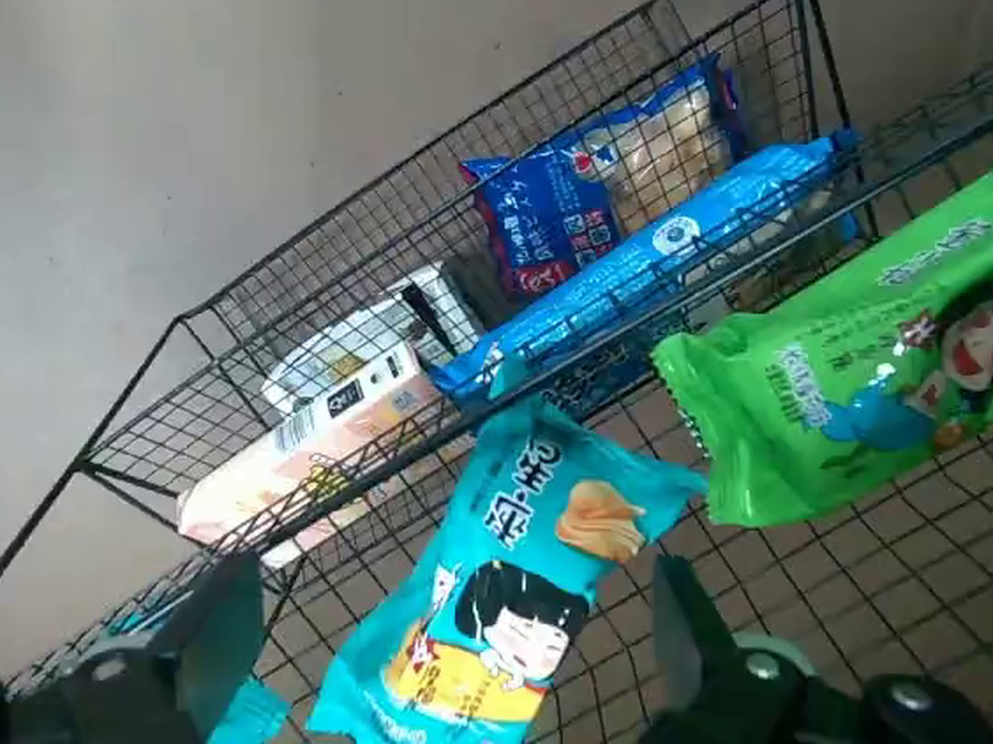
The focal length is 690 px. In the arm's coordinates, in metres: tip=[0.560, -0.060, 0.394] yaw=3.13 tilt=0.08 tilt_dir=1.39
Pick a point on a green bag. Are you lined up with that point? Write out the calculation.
Green bag: at (884, 358)
Where the gripper would land: (462, 562)
Offset right in the picture ≈ 0.088 m
Offset up in the picture ≈ 0.049 m
Picture right, in the arm's axes = (cos(yaw), sin(yaw)) = (cos(3.13), sin(3.13)) = (-1.000, 0.012)
Picture up, in the arm's axes = (-sin(yaw), cos(yaw)) = (-0.012, -1.000)
Move = offset right · picture right + offset up · picture up = 0.088 · (-1.000, 0.012) + 0.049 · (-0.012, -1.000) = (-0.089, -0.048) m
New position = tip + move = (0.560, -0.060) + (-0.089, -0.048) = (0.471, -0.108) m
Distance to move = √((-0.089)² + (-0.048)²) = 0.101 m
Lined up (within 0.02 m)? 0.101 ≥ 0.02, so no
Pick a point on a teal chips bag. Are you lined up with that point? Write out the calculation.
Teal chips bag: at (498, 577)
Where the gripper would land: (462, 562)
Offset right in the picture ≈ 0.008 m
Offset up in the picture ≈ -0.002 m
Picture right, in the arm's axes = (cos(yaw), sin(yaw)) = (cos(3.13), sin(3.13)) = (-1.000, 0.012)
Picture up, in the arm's axes = (-sin(yaw), cos(yaw)) = (-0.012, -1.000)
Move = offset right · picture right + offset up · picture up = 0.008 · (-1.000, 0.012) + (-0.002) · (-0.012, -1.000) = (-0.008, 0.002) m
New position = tip + move = (0.560, -0.060) + (-0.008, 0.002) = (0.552, -0.058) m
Distance to move = √((-0.008)² + 0.002²) = 0.008 m
Lined up (within 0.02 m)? 0.008 < 0.02, so yes
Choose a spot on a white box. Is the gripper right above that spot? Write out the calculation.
White box: at (346, 385)
Where the gripper would land: (462, 562)
Offset right in the picture ≈ -0.074 m
Offset up in the picture ≈ -0.016 m (measured parallel to the ground, though from here the point appears above the landing spot)
Picture right, in the arm's axes = (cos(yaw), sin(yaw)) = (cos(3.13), sin(3.13)) = (-1.000, 0.012)
Picture up, in the arm's axes = (-sin(yaw), cos(yaw)) = (-0.012, -1.000)
Move = offset right · picture right + offset up · picture up = -0.074 · (-1.000, 0.012) + (-0.016) · (-0.012, -1.000) = (0.074, 0.015) m
New position = tip + move = (0.560, -0.060) + (0.074, 0.015) = (0.634, -0.045) m
Distance to move = √(0.074² + 0.015²) = 0.076 m
Lined up (within 0.02 m)? 0.076 ≥ 0.02, so no
